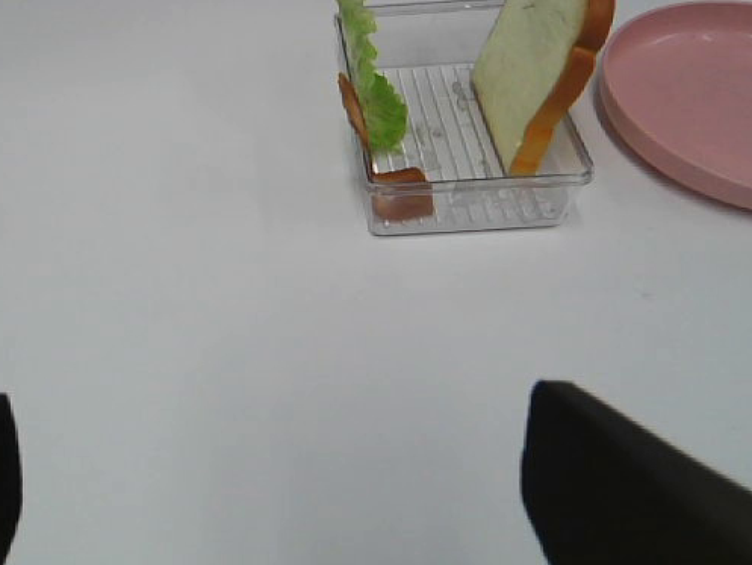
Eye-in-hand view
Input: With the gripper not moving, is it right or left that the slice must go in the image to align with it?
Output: left
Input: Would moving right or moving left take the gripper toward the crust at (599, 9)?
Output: right
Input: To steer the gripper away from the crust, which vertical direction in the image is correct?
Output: down
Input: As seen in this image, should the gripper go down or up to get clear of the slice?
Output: down
